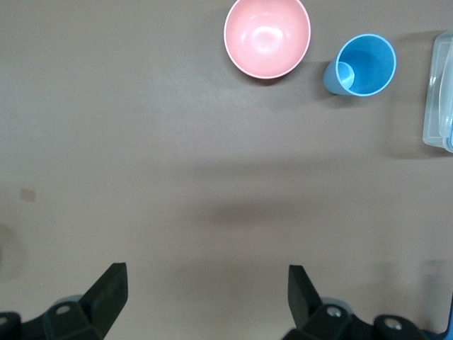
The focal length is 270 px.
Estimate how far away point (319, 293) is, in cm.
55.4
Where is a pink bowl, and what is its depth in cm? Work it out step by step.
Pixel: (266, 32)
Edges: (224, 39), (309, 39)
Span in pixels = 309 − 224 = 85 px
Physical span ≈ 13.3 cm
Distance from the camera = focal length × physical span / span in pixels = 270 × 13.3 / 85 = 42.2 cm
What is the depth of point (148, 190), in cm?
52.7
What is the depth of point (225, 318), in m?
0.57
